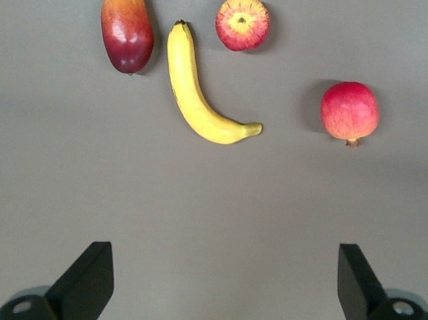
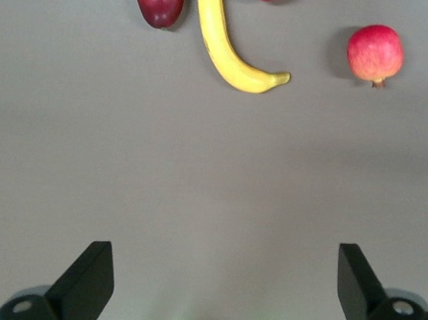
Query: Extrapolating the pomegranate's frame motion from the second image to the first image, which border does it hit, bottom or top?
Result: bottom
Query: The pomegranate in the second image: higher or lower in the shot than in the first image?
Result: higher
